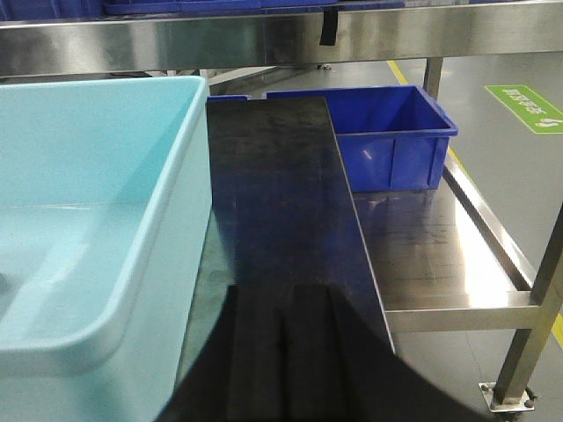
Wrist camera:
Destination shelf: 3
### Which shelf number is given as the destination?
Shelf 3

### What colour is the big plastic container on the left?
Light blue

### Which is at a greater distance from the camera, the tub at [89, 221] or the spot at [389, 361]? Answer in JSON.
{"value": "tub at [89, 221]"}

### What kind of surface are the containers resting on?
They're on a metal table, part of which is covered by a dark, shiny panel or mat.

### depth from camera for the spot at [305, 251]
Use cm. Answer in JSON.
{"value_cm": 31.2}

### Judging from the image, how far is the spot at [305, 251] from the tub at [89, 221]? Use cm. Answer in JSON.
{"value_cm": 17.3}

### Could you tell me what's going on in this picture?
A close-up view over a metal workbench shows a large plastic container on the left, a smaller open bin further back, a dark strip between them and a blurry dark gripper at the bottom edge.

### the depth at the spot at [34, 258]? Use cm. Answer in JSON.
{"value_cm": 30.9}

